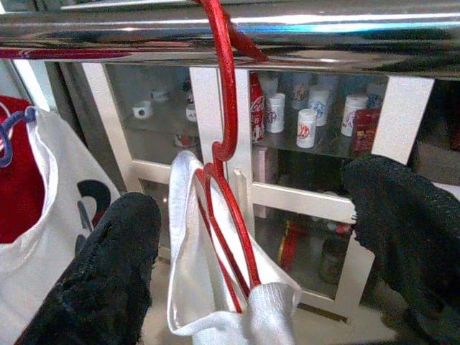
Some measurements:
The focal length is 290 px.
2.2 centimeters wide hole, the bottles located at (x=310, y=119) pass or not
No
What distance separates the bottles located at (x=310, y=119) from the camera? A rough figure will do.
Approximately 0.67 meters
